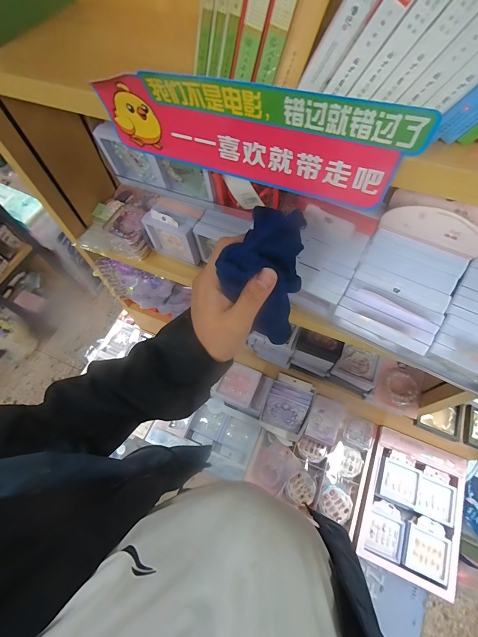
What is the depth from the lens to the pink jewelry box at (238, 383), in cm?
85.9
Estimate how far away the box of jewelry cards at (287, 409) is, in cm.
81.1
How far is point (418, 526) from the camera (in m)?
0.716
